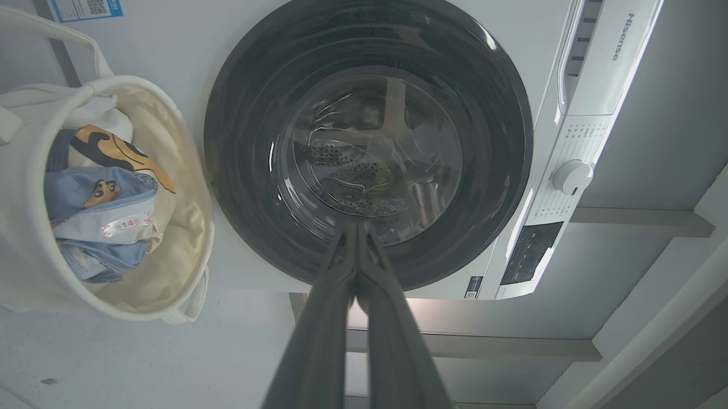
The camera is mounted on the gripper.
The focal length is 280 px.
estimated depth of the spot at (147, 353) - 62.3 cm.
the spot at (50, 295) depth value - 28.7 cm.
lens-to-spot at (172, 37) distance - 36.8 cm.
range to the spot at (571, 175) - 43.5 cm.
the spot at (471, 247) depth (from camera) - 48.2 cm.
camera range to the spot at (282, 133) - 44.5 cm.
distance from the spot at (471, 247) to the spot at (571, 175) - 19.4 cm.
